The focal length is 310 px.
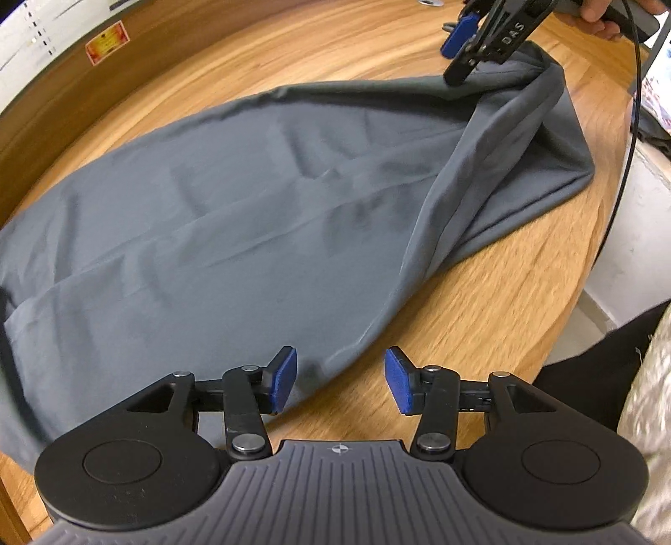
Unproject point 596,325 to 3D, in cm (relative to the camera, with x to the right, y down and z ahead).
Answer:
(87.8, 15.8, 81.2)

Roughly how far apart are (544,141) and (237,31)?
0.45 m

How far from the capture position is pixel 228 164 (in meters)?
0.24

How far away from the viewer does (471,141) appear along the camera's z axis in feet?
0.65

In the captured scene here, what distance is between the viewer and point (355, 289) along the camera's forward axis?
0.631 ft

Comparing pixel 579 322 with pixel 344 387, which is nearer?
pixel 344 387

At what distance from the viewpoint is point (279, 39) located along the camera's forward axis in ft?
1.10

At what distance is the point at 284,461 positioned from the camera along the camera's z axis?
0.06 meters

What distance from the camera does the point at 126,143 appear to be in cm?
27.0

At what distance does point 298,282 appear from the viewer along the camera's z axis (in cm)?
19.8

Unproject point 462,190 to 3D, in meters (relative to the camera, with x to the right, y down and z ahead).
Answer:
(0.082, -0.059, 0.194)

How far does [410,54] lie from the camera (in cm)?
31.0

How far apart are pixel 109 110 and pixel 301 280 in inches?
15.70

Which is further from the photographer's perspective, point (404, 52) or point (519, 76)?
point (404, 52)

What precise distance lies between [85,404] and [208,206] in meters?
0.19

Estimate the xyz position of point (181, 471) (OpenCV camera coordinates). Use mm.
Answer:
(-30, 37, 47)

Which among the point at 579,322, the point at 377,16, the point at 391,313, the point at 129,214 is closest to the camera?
the point at 391,313

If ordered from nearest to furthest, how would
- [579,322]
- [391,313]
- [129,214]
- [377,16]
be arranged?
[391,313] < [129,214] < [377,16] < [579,322]

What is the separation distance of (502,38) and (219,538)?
29.5 centimetres

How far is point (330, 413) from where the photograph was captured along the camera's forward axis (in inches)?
6.79

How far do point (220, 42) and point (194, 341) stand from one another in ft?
1.42

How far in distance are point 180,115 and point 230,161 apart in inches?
4.84

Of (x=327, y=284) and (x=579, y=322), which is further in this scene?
(x=579, y=322)
